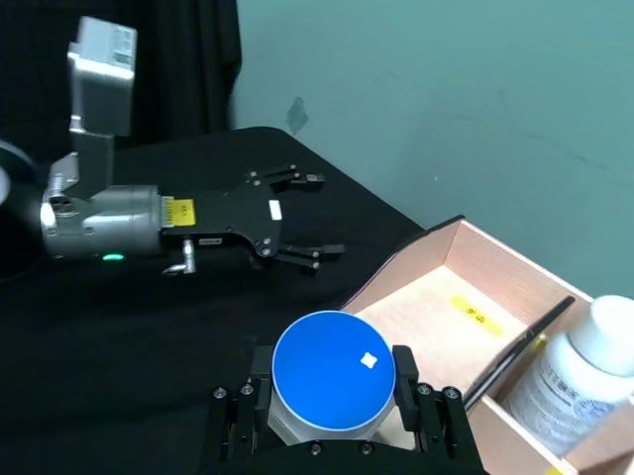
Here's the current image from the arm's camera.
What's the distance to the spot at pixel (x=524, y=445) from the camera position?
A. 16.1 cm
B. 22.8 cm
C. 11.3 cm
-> B.
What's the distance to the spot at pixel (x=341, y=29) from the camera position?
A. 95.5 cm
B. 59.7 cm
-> B.
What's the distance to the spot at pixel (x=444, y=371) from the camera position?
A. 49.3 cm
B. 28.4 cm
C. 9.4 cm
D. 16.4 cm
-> B.
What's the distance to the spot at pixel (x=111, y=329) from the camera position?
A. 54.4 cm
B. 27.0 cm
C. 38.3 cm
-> C.
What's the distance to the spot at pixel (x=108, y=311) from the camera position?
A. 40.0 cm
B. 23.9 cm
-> A.
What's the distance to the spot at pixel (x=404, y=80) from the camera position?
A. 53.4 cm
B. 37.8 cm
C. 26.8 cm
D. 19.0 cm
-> A.
